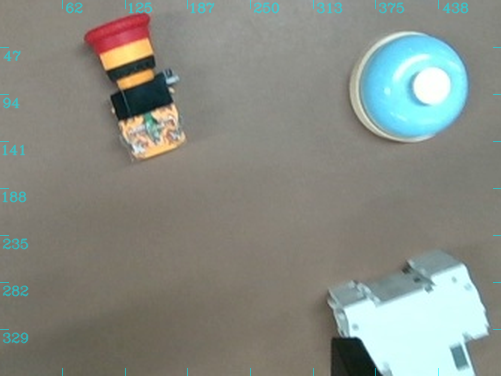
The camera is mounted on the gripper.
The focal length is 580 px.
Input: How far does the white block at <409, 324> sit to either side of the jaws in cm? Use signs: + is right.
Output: 13.0
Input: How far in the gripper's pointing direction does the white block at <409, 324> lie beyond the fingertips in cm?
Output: 15.2
